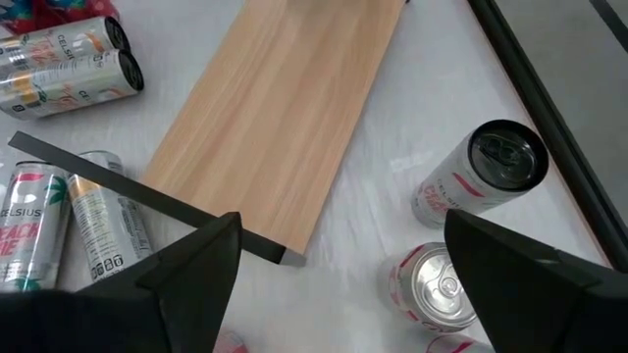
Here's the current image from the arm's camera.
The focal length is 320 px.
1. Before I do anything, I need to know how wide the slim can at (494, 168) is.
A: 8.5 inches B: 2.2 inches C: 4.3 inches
B
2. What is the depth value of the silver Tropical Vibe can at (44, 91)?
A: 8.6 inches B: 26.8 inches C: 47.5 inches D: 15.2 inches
D
